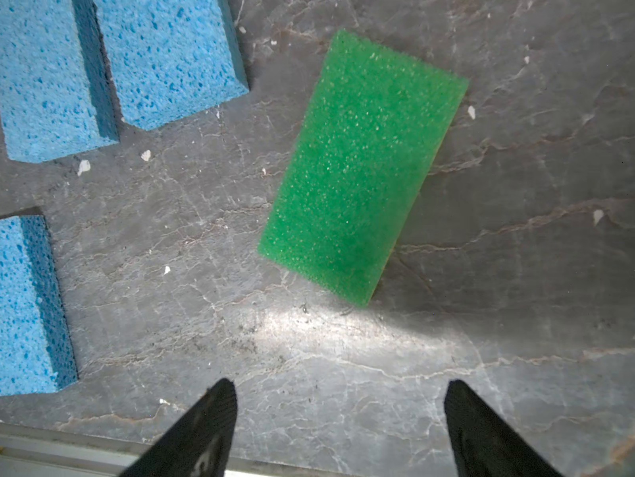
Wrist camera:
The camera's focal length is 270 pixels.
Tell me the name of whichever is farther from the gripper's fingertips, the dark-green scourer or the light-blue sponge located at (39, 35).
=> the light-blue sponge
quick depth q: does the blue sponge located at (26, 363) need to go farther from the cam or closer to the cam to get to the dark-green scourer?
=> closer
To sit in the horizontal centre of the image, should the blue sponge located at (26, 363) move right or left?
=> right
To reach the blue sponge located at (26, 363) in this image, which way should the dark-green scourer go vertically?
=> down
